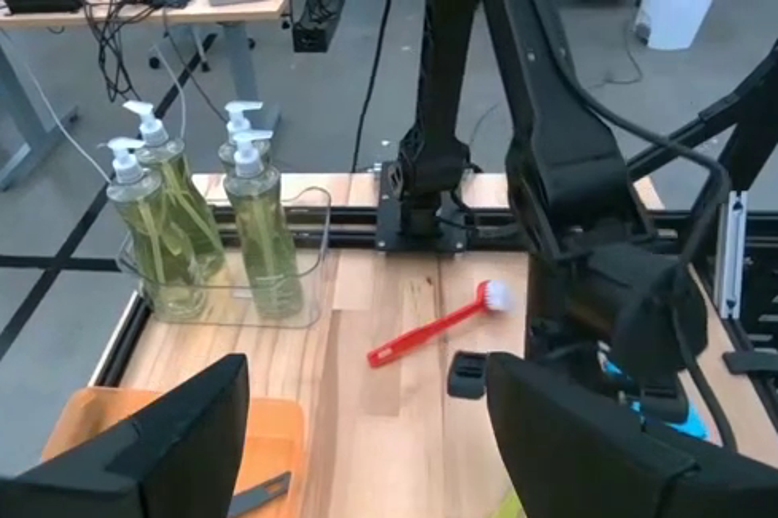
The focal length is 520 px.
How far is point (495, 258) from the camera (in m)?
0.719
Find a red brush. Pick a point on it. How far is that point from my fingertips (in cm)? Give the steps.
Where the fingertips would meet: at (373, 380), depth ≈ 11.0 cm
Red brush: at (441, 324), depth ≈ 62.7 cm
Forward = object depth - fingertip depth = 62.7 - 11.0 = 51.7 cm
Right of the fingertips ≈ 13.1 cm
Down from the fingertips ≈ 2.3 cm
Distance = √(forward² + right² + down²) = √(51.7² + 13.1² + 2.3²) = 53.4 cm
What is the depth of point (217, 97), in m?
2.896
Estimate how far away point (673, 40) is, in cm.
288.7
